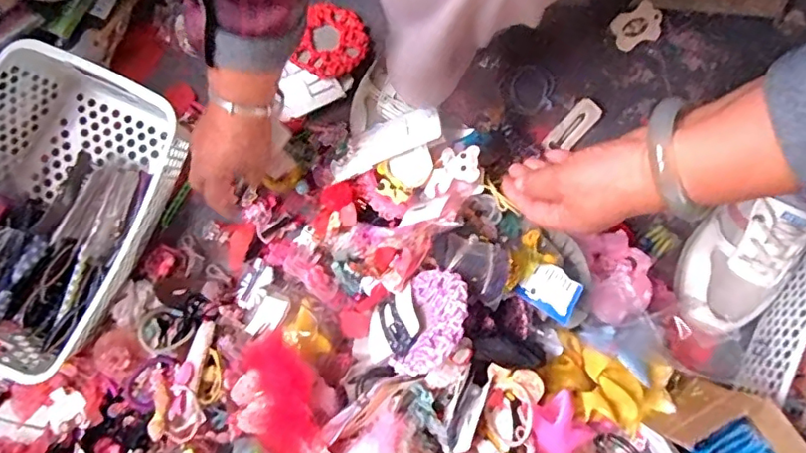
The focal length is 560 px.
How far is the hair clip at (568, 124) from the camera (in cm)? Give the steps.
Edges: (592, 100), (545, 149)
Real size ≈ 7.6 cm
Size in pixels = √((592 - 545)² + (149 - 100)²) = 68 px
Depth = focal length · real size / size in pixels = 560 · 7.6 / 68 = 62.6 cm
